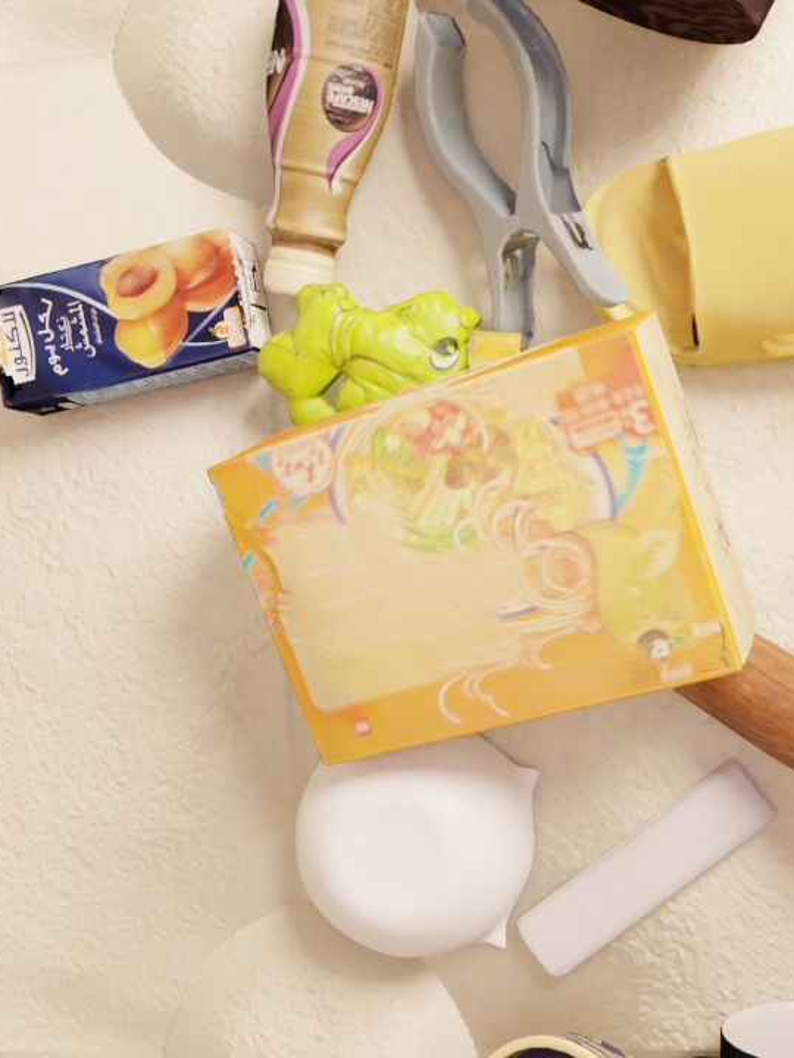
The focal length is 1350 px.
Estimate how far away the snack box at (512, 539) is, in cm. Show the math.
Opposite edges: (270, 633), (710, 487)
True size ≈ 20.0 cm
Size in the image = √((710 - 270)² + (633 - 487)²) = 464 px
Depth = focal length · true size / size in the image = 1350 · 20.0 / 464 = 58.2 cm
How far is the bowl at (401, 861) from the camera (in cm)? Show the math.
Opposite edges: (295, 847), (534, 847)
True size ≈ 11.0 cm
Size in the image = 534 - 295 = 239 px
Depth = focal length · true size / size in the image = 1350 · 11.0 / 239 = 62.1 cm
